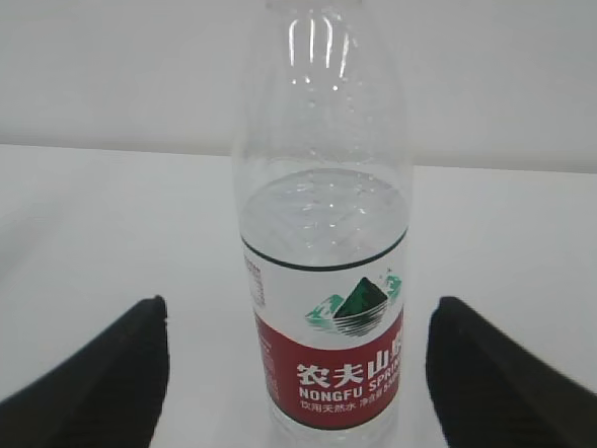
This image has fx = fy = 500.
Between the surface at (564, 91) and the bottle seen at (323, 241), the one that lies farther from the camera is the surface at (564, 91).
The Euclidean distance from the bottle seen at (323, 241) to the surface at (66, 283) measures 26.6 centimetres.
Of the pair the surface at (31, 9) and the surface at (332, 399), the one farther out is the surface at (31, 9).
Comparing the surface at (342, 3) and the surface at (54, 100), the smaller distance from the camera belongs to the surface at (342, 3).
The surface at (31, 9) and the surface at (54, 100) sit about 9.1 centimetres from each other.
